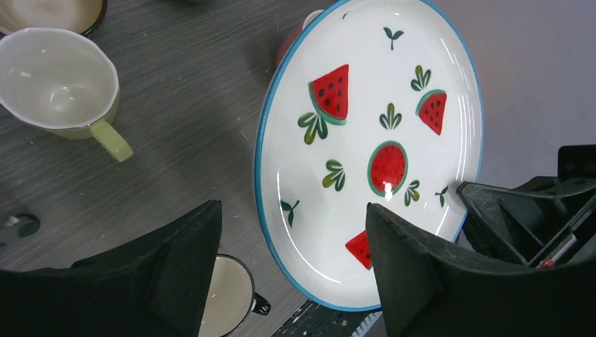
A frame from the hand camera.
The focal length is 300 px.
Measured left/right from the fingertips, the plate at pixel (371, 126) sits two inches right.
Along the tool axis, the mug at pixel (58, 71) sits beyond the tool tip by six inches.
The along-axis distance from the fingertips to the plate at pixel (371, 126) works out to three inches.
